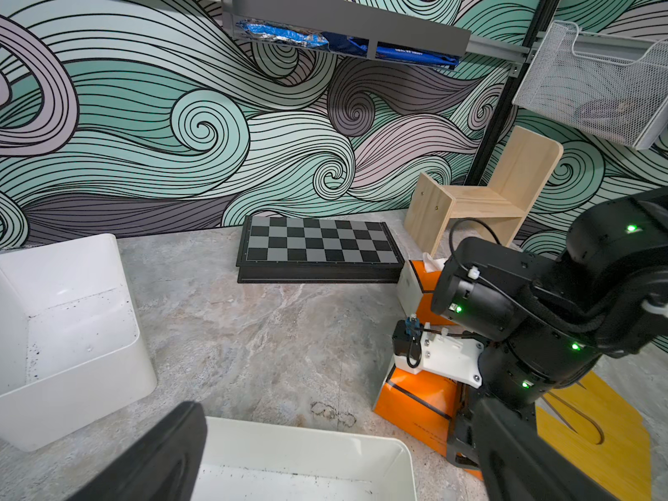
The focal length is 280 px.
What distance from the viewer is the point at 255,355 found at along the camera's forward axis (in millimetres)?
397

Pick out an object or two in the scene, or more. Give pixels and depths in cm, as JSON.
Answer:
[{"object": "shallow white bin", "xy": [303, 438], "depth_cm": 25.0}, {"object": "taller white bin", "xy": [51, 338], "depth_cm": 37.6}]

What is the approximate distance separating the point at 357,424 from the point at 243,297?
26.0 centimetres

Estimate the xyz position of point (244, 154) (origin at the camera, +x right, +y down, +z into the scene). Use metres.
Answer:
(-0.189, -0.187, 0.597)

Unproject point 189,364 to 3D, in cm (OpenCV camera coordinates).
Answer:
(-19.2, 14.3, 37.4)

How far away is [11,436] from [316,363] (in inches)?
12.04

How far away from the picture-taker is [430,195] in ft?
2.017

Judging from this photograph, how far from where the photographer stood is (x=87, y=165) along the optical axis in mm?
498

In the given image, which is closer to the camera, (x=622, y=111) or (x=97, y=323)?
(x=97, y=323)

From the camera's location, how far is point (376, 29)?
0.415 metres

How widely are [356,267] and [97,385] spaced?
382 millimetres

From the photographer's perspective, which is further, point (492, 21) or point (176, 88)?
point (492, 21)

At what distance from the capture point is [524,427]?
0.253 ft

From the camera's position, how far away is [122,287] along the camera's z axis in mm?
454

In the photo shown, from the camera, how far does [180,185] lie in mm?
578

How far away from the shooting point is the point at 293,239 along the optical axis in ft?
1.821

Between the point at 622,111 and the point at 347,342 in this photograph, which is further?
the point at 622,111

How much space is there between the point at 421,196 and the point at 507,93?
1.311 ft
